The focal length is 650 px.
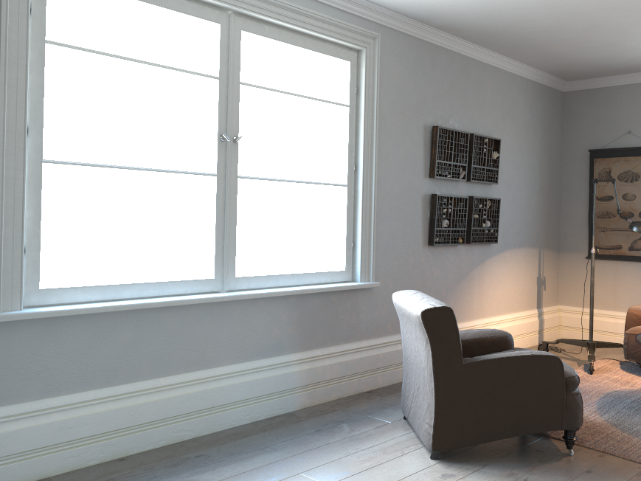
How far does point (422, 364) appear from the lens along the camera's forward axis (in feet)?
11.5

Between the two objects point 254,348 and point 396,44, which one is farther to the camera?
point 396,44

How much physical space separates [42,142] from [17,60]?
0.37 metres

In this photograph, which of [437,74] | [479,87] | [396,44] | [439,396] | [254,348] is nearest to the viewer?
[439,396]

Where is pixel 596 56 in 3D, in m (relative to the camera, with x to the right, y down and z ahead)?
(2.48, -1.65, 5.77)

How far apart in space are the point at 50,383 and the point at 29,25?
1.64 meters

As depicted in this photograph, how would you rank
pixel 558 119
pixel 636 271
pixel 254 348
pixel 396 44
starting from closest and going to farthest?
pixel 254 348 → pixel 396 44 → pixel 636 271 → pixel 558 119

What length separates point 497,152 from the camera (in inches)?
231

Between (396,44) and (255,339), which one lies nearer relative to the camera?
(255,339)

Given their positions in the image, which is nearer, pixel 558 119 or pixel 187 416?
pixel 187 416

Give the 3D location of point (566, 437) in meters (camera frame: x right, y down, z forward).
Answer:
(1.31, 1.04, 3.48)

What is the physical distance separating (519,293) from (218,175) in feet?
12.2

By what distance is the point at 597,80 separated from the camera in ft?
21.7

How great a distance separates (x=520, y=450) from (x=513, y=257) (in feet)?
9.81

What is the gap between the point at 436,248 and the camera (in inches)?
210

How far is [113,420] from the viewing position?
10.8 ft

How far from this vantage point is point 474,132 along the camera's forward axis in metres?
5.68

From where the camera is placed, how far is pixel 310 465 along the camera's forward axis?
328 cm

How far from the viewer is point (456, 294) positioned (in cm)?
557

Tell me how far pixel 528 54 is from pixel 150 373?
169 inches

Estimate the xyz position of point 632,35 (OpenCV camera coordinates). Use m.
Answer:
(2.48, -1.63, 5.09)

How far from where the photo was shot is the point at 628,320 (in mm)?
5384

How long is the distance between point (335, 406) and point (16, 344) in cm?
205
